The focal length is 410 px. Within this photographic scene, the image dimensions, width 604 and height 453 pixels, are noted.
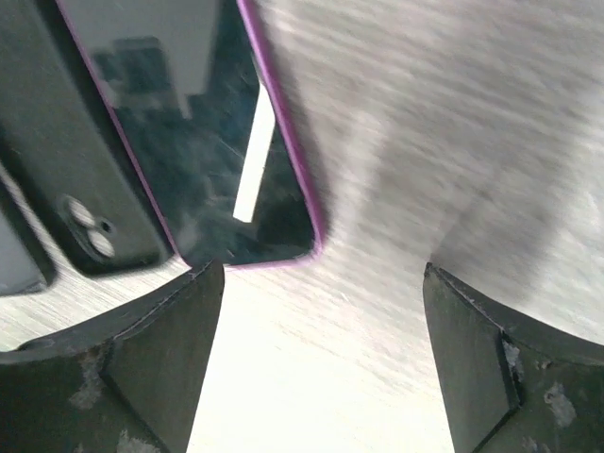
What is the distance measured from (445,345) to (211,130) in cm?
10.8

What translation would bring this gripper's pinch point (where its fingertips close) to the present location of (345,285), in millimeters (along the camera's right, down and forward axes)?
(12, 7, 20)

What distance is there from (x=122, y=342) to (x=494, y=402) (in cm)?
7.7

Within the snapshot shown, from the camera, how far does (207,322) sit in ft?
0.442

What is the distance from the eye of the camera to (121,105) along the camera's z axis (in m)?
0.163

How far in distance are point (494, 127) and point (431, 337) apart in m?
0.070

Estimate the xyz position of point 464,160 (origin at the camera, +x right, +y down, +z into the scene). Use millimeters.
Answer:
(52, -21, 127)

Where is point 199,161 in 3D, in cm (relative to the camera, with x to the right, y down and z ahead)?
(-3.9, -2.5, 15.9)

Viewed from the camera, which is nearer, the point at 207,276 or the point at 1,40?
the point at 207,276

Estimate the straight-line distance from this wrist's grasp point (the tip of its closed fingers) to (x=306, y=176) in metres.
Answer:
0.036

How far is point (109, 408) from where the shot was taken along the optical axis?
77mm

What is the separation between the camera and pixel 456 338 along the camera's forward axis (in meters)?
0.108

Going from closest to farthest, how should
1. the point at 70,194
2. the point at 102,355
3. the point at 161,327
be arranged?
the point at 102,355, the point at 161,327, the point at 70,194

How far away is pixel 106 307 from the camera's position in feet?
0.821

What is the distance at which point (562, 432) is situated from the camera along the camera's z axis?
61mm

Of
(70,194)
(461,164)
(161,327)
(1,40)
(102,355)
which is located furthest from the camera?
(70,194)

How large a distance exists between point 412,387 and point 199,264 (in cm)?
11.0

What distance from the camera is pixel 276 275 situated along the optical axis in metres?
0.182

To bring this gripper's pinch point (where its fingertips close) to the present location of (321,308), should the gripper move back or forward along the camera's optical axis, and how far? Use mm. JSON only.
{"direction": "forward", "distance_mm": 31}

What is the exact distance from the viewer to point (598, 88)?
4.10 inches

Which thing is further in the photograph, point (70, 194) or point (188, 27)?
point (70, 194)

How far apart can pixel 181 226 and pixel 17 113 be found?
9.7 centimetres

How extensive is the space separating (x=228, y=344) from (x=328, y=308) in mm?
70

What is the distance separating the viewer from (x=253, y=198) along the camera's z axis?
15.7cm

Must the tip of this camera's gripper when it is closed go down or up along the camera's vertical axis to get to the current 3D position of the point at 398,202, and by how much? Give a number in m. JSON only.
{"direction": "up", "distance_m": 0.026}

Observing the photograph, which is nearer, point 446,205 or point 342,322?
point 446,205

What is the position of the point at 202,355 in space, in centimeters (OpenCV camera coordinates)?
(-3.1, 4.1, 13.1)
